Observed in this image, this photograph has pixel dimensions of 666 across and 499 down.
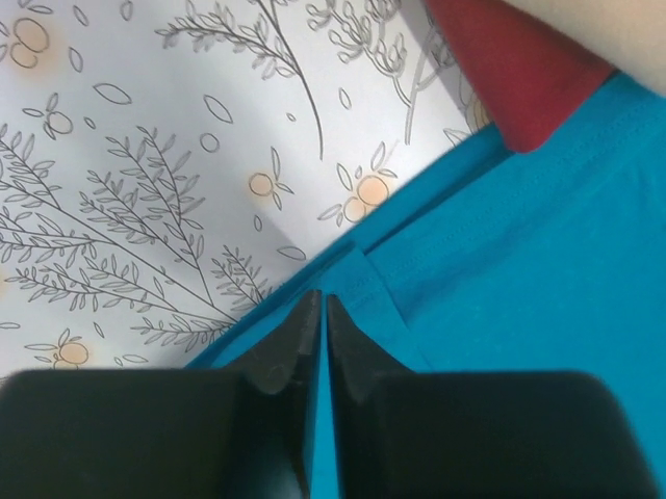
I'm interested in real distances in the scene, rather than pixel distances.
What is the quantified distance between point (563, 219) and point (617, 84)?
52 mm

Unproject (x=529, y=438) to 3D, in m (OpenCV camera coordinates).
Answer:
(0.015, 0.014, 0.030)

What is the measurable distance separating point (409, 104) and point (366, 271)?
0.211 feet

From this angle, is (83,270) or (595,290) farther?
(595,290)

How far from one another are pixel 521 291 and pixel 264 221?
12.3cm

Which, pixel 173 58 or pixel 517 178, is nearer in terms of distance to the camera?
pixel 173 58

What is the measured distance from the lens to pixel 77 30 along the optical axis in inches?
4.64

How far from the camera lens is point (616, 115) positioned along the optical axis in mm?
140

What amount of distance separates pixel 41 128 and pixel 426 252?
140mm

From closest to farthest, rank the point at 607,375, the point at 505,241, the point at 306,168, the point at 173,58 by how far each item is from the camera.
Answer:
the point at 173,58, the point at 306,168, the point at 505,241, the point at 607,375

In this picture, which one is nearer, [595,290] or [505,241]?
[505,241]

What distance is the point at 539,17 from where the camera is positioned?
0.333ft

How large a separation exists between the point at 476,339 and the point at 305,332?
12.1 cm

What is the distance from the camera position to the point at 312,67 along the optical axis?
0.14 m

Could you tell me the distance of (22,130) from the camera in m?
0.12

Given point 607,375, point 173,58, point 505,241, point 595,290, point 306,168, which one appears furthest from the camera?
point 607,375

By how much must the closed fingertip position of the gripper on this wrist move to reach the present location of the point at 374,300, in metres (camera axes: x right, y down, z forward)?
(0.022, 0.002, 0.018)

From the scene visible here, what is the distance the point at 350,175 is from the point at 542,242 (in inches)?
3.74

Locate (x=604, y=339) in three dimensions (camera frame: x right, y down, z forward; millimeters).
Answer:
(147, 46, 213)

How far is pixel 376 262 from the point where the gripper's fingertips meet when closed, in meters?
0.03

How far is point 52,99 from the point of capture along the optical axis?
12.3 cm

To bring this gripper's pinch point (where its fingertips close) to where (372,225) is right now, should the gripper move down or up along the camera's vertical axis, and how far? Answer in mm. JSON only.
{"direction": "up", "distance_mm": 29}

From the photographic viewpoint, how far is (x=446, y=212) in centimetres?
15.5

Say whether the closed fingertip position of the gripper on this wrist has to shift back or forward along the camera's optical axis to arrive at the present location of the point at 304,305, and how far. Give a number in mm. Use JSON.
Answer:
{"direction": "back", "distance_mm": 21}

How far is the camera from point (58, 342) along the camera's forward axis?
0.15m

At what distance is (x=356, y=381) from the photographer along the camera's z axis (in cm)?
7.2

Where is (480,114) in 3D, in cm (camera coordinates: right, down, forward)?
(5.9, -5.2, 15.3)
